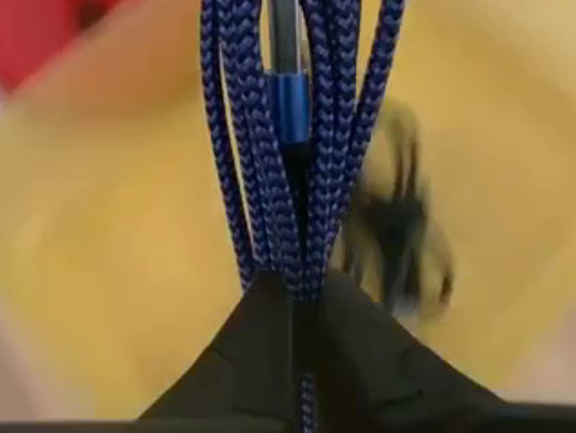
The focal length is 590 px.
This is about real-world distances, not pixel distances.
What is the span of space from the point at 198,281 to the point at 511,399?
12.3cm

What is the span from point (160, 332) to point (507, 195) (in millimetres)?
151

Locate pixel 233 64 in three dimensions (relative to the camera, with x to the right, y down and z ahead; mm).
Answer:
(-9, -24, 91)

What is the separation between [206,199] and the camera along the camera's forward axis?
0.835ft

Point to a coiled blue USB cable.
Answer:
(295, 84)

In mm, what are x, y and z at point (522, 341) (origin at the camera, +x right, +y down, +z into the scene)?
(85, 45, 225)

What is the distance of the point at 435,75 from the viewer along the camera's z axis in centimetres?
27.4

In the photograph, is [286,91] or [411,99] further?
[411,99]

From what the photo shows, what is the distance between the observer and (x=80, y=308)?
0.24 metres

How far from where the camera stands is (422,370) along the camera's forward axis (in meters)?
0.07

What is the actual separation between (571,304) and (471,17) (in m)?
0.14

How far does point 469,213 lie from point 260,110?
0.567ft

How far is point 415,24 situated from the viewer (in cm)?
28.7

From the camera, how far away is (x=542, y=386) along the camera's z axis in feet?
0.72

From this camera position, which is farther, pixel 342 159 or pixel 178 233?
pixel 178 233

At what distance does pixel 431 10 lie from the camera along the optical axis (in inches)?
11.40

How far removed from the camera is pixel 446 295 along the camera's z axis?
23.3 centimetres

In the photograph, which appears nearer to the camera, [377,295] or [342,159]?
[342,159]
